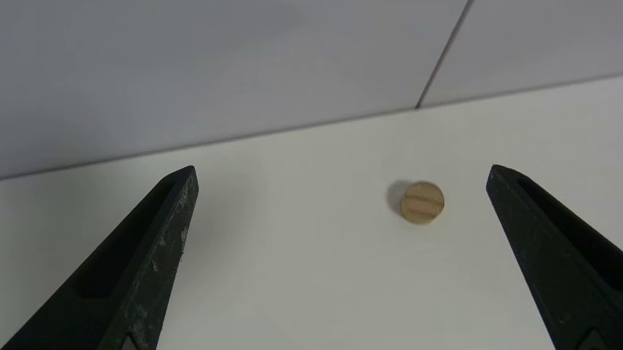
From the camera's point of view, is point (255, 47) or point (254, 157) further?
point (254, 157)

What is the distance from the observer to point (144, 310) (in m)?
0.080

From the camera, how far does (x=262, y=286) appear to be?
0.320m

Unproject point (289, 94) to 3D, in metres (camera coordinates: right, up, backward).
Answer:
(-0.017, 0.064, -0.315)

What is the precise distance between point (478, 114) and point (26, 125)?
1.232ft

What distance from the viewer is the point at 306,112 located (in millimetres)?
346

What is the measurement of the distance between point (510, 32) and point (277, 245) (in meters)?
0.241

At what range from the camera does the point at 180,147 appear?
36.2 cm

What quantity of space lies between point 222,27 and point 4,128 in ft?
0.613

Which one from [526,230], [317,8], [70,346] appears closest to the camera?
[70,346]

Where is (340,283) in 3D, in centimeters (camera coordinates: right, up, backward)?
(2.4, -8.8, -32.1)

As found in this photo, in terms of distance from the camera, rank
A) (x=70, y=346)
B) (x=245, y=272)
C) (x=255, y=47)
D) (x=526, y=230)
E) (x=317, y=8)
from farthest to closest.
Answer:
(x=245, y=272)
(x=255, y=47)
(x=317, y=8)
(x=526, y=230)
(x=70, y=346)

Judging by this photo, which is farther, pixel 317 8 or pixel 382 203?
pixel 382 203

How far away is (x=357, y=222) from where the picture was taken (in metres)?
0.337

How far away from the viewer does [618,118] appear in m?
0.368

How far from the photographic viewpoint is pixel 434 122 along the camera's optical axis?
369 mm

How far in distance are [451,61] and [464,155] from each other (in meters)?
0.089

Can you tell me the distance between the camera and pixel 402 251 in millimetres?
329

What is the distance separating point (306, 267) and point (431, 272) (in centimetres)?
10.2

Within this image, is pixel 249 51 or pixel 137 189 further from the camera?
pixel 137 189

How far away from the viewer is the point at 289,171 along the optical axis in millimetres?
354

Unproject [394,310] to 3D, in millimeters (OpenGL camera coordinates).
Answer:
(66, -107, -313)

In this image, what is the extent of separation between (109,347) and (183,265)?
0.901 ft
